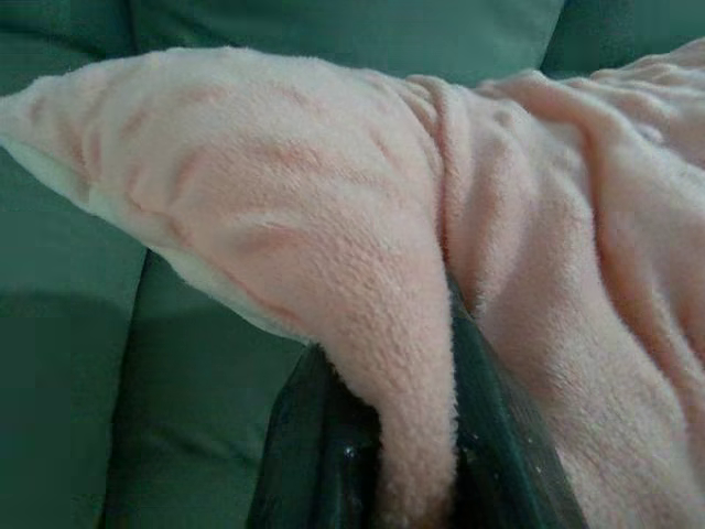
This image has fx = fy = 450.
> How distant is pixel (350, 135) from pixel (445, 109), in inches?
Just about 1.8 in.
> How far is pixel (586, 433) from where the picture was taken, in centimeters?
Looks like 7.0 cm.
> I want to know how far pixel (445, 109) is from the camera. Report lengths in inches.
About 4.6 in.
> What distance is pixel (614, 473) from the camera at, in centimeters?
I'd estimate 6.8 cm.
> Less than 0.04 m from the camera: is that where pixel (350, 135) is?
no
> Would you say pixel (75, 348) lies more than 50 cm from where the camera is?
no
